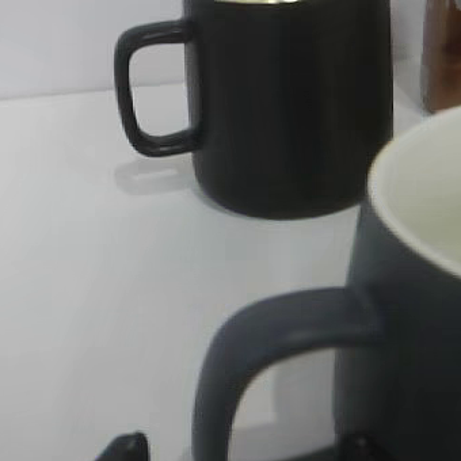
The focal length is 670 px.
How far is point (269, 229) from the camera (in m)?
0.27
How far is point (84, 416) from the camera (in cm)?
19.8
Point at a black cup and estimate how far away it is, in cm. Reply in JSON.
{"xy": [286, 75], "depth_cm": 24.5}
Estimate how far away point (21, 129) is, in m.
0.39
